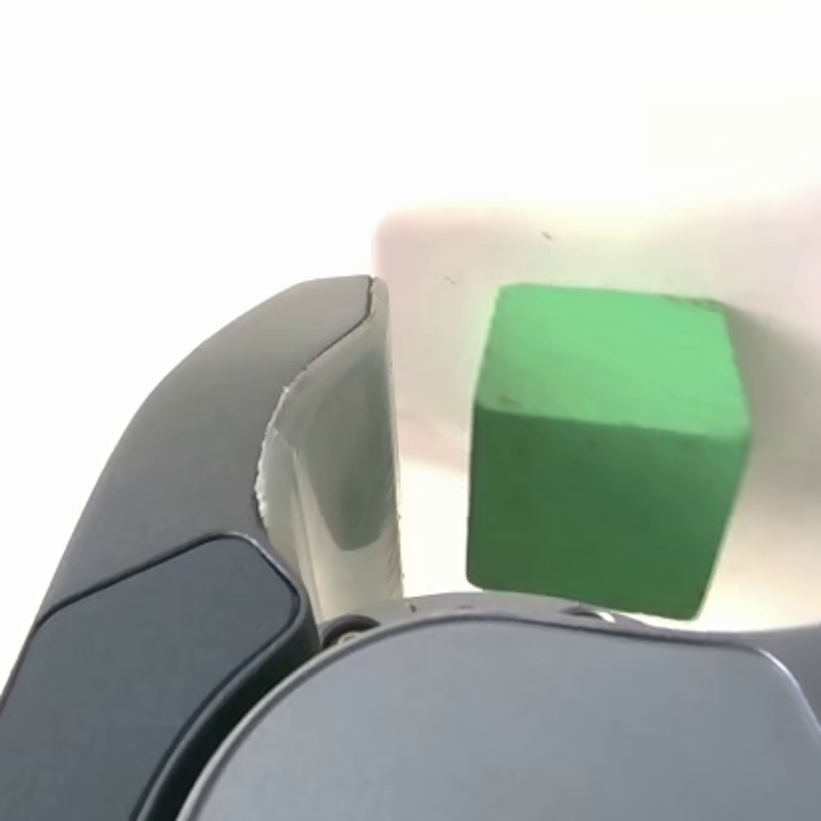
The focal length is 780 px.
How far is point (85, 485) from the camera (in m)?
0.21
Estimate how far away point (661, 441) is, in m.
0.11
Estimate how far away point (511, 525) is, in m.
0.12
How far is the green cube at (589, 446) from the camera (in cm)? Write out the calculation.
Real size ≈ 3.7 cm
Opposite edges: (473, 432), (743, 466)
Size in pixels = √((743 − 473)² + (466 − 432)²) = 272 px
Distance = focal length × real size ÷ size in pixels = 780 × 3.7 ÷ 272 = 10.6 cm
